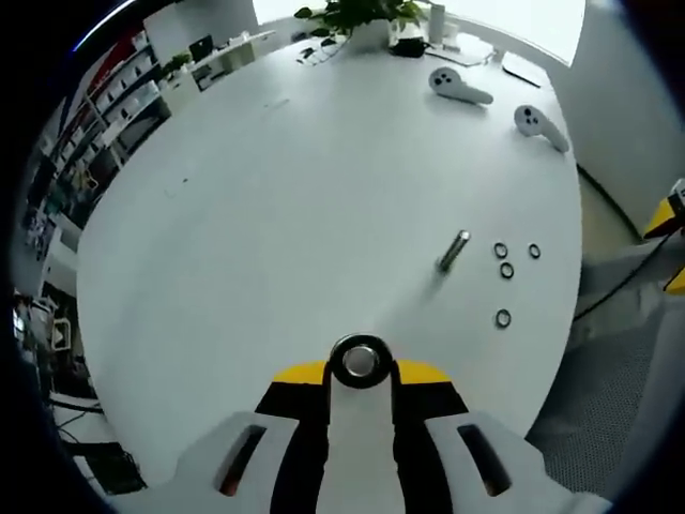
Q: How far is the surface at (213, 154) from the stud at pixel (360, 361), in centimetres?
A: 40.9
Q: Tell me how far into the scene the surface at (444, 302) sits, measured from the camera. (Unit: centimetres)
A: 19.3
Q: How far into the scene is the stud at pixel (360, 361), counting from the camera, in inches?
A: 4.7
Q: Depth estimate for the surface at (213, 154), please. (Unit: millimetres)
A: 316
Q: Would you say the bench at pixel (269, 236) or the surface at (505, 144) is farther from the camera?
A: surface at (505, 144)
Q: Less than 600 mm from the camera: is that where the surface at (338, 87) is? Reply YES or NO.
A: YES
